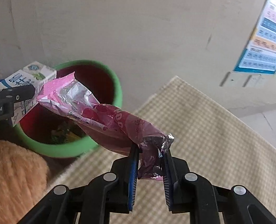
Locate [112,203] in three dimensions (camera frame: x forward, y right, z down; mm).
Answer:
(66, -12, 43)

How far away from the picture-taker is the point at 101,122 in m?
0.129

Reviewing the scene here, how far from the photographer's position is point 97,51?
0.427 meters

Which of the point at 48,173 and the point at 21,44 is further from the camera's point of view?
the point at 21,44

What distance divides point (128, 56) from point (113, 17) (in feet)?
0.438

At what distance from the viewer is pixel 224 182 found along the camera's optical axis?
0.832 ft

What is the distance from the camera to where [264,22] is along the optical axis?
0.404 metres

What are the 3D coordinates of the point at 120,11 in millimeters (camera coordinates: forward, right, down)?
(345, -49, -250)

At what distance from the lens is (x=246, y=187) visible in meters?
0.245

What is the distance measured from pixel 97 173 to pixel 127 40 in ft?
1.145

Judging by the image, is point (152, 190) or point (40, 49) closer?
point (152, 190)

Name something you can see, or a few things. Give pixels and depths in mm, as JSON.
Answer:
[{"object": "pink foil wrapper", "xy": [101, 114], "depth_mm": 131}]

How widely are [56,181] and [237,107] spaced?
1.000 meters

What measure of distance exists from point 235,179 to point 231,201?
10.42 inches

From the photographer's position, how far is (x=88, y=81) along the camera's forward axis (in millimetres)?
399

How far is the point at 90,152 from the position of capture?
0.871 ft

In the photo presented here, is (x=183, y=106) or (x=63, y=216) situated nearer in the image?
(x=63, y=216)

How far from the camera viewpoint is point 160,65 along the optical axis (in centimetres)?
51.5
